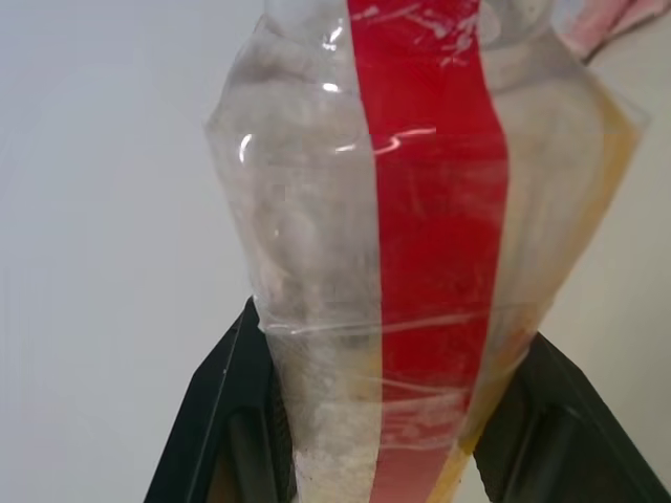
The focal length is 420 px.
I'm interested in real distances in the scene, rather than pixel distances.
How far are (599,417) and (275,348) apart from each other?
0.052 m

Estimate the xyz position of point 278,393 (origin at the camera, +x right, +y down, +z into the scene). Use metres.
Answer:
(-0.009, 0.022, 0.067)

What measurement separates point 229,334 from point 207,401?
0.54 inches

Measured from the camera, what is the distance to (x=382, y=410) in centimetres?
6.7

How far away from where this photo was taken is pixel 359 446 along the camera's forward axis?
70mm

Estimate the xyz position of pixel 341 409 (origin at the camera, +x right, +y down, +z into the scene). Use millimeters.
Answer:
(1, 25, 68)

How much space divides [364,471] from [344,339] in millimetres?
29

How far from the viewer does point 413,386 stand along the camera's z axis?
65mm

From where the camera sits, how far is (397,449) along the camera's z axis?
0.071 meters

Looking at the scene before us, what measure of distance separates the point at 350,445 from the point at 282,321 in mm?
26

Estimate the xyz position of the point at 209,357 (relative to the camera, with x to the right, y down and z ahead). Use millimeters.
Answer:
(-21, 17, 69)

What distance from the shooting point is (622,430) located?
0.209 ft

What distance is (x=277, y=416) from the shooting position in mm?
66

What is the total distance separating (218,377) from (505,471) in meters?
0.049

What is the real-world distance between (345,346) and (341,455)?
23mm

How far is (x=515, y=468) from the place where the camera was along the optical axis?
6.6 centimetres

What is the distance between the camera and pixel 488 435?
7.1 cm

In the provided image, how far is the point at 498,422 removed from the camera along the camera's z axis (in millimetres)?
68
